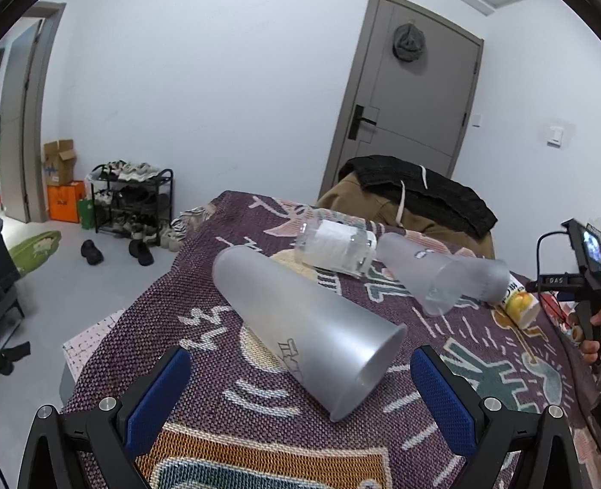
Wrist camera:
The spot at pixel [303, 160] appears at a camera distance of 1672 mm.
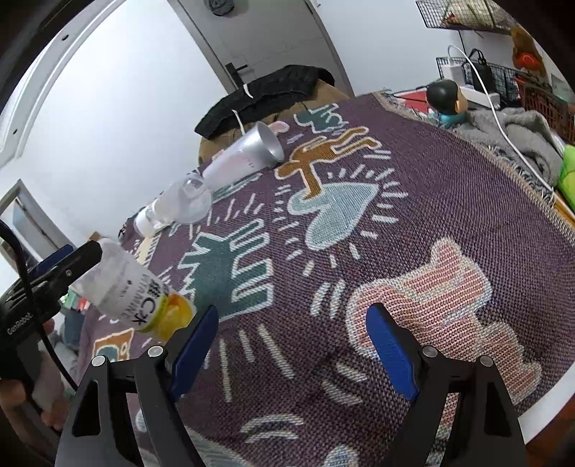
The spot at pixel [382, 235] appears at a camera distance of 188 mm.
